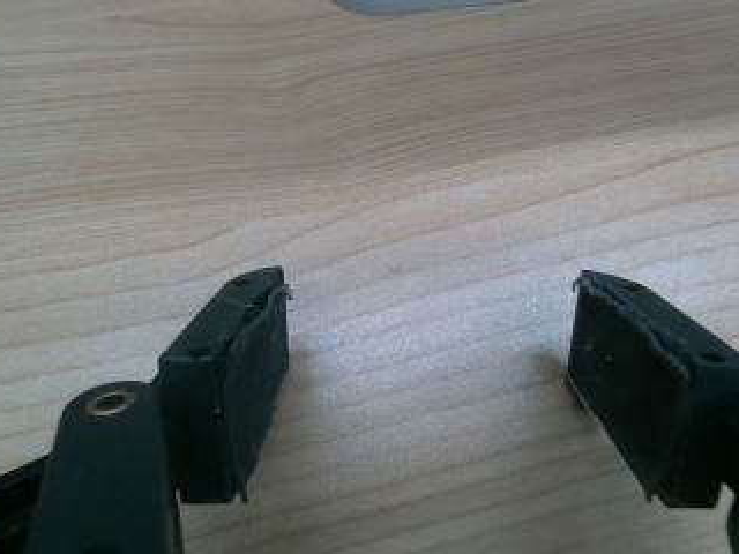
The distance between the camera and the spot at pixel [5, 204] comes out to 0.132 metres.
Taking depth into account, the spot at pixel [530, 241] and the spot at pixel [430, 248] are 0.025 metres apart.
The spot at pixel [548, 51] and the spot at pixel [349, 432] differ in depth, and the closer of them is the spot at pixel [349, 432].
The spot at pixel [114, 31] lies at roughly 0.167 metres from the camera.
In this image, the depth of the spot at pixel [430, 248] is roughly 0.123 metres.
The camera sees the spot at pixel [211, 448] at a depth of 0.068 metres.
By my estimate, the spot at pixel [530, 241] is 0.124 metres from the camera.
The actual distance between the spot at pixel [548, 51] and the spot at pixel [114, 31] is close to 0.143 metres.
